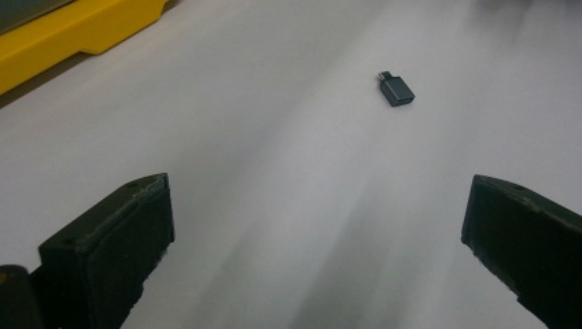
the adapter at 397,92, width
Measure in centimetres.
1.6

